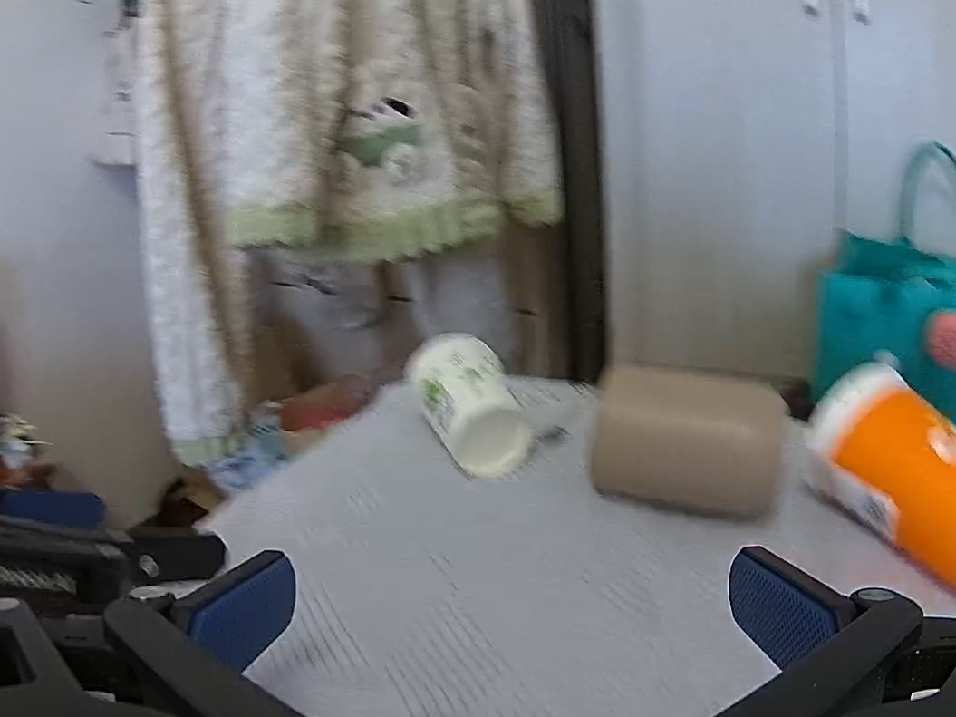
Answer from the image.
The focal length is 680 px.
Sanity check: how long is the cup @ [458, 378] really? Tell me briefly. I make the cup @ [458, 378] about 10.5 centimetres.
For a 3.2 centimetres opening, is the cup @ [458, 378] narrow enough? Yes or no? no
